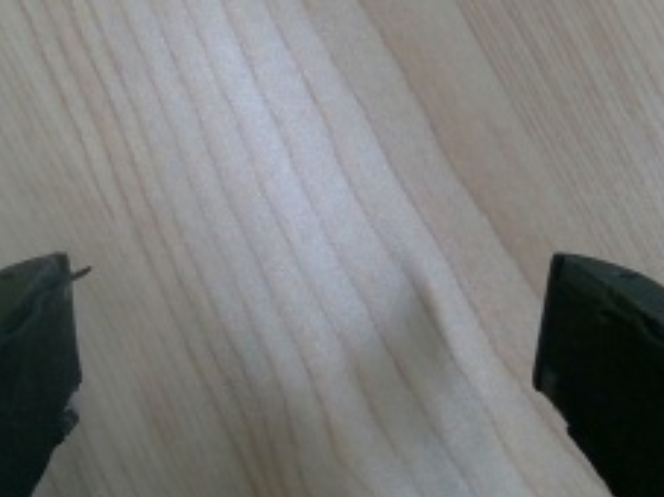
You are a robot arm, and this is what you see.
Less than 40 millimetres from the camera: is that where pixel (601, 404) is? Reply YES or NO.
NO
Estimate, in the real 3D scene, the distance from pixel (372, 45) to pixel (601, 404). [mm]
86 millimetres
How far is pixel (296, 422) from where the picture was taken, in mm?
123 millimetres
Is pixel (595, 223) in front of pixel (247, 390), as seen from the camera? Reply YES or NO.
NO
